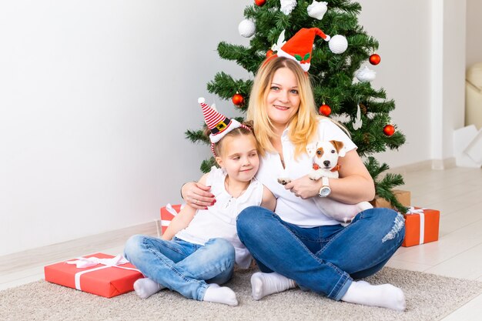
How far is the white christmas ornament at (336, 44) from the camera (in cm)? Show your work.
Opposite edges: (328, 44), (348, 44)
Actual size: about 7.1 cm
Size in the image = 348 - 328 = 20 px
Focal length: about 620 px
Depth = focal length * actual size / size in the image = 620 * 7.1 / 20 = 220.1 cm
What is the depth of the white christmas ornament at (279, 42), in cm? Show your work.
Opposite edges: (285, 30), (271, 50)
Actual size: about 8.2 cm
Size in the image = sqrt((285 - 271)^2 + (50 - 30)^2) = 24 px
Depth = focal length * actual size / size in the image = 620 * 8.2 / 24 = 211.8 cm
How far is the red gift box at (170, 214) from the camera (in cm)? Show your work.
Opposite edges: (181, 204), (160, 232)
Actual size: about 13.1 cm
Size in the image = sqrt((181 - 160)^2 + (232 - 204)^2) = 35 px
Depth = focal length * actual size / size in the image = 620 * 13.1 / 35 = 232.1 cm
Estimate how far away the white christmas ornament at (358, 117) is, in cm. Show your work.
Opposite edges: (359, 105), (353, 128)
Actual size: about 8.7 cm
Size in the image = sqrt((359 - 353)^2 + (128 - 105)^2) = 24 px
Depth = focal length * actual size / size in the image = 620 * 8.7 / 24 = 224.8 cm
